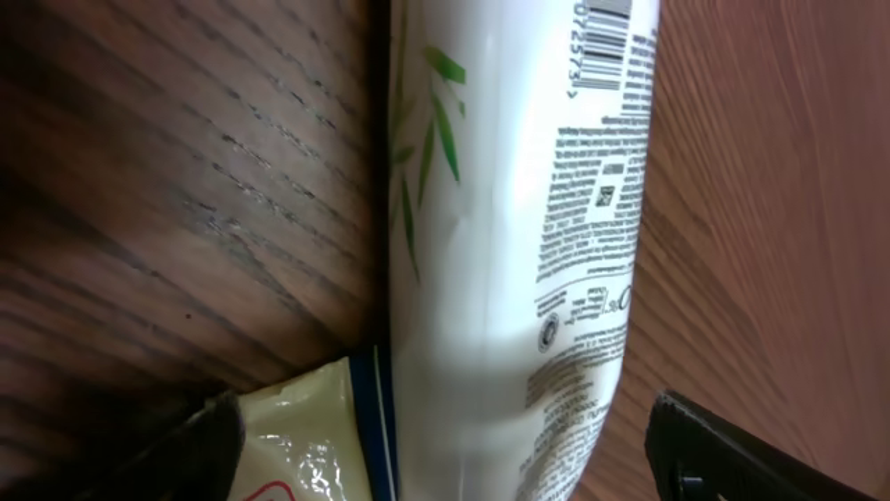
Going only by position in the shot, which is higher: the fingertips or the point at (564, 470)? the fingertips
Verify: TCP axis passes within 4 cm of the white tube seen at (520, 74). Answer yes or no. no
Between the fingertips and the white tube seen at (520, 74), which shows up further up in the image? the white tube seen at (520, 74)
